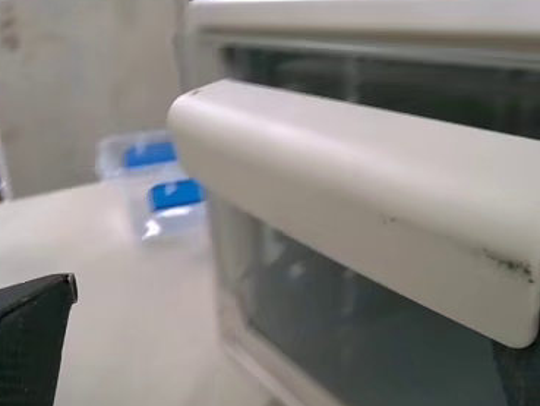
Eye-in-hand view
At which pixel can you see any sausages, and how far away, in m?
I don't see the sausages anywhere in the frame.

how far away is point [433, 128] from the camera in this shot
I'd estimate 0.120 meters.

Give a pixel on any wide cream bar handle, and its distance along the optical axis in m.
[407, 200], 0.098 meters

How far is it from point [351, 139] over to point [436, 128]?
Roughly 0.017 meters in a straight line.

